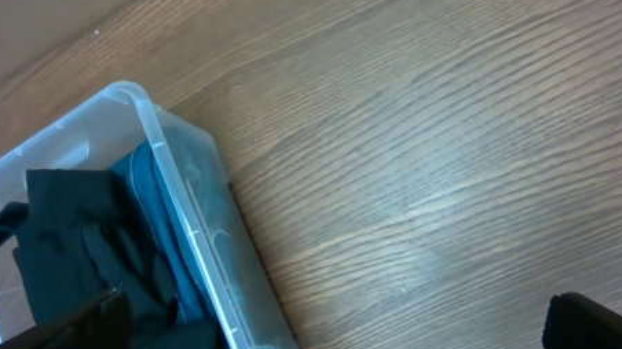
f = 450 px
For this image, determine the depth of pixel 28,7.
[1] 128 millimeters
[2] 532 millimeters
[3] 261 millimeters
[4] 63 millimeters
2
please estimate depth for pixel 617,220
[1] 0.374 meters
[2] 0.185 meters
1
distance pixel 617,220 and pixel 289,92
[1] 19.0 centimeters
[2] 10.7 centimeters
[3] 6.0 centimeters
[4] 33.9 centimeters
4
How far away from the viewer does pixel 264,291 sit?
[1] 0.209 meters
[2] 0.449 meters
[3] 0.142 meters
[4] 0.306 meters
2
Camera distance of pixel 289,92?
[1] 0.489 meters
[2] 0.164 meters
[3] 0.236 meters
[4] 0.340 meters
1
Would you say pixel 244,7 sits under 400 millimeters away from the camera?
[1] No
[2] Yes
1
